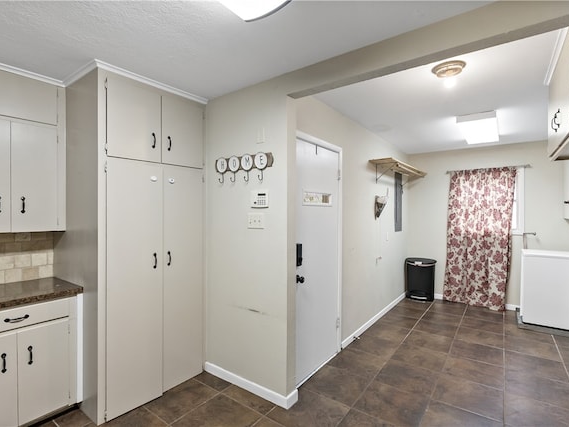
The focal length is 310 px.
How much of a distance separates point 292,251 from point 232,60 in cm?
137

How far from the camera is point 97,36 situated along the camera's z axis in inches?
68.0

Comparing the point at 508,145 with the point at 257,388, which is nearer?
the point at 257,388

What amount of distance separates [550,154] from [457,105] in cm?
95

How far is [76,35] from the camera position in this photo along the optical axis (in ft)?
5.63

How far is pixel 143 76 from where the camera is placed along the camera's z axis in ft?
7.32

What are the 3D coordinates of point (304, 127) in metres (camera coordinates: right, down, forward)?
(0.17, -0.75, 2.65)

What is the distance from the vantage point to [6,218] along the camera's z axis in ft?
6.99

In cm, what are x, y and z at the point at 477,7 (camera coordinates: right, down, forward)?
(92, -98, 146)

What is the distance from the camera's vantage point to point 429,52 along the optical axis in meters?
1.60

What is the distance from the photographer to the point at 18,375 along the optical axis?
1.96 meters

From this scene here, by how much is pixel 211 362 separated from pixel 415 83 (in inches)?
115

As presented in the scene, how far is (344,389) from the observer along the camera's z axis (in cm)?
247

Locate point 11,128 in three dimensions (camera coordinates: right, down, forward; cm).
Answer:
(-190, -59, 213)

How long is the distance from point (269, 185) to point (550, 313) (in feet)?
12.9

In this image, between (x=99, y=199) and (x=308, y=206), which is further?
(x=308, y=206)

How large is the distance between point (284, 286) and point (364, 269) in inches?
69.7

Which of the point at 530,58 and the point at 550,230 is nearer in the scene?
the point at 530,58

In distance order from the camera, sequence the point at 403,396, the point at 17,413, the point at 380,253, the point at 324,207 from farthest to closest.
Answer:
1. the point at 380,253
2. the point at 324,207
3. the point at 403,396
4. the point at 17,413

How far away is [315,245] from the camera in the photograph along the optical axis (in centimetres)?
278

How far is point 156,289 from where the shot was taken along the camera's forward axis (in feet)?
7.73

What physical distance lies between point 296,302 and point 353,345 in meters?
1.17

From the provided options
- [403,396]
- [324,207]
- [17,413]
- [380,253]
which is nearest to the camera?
[17,413]
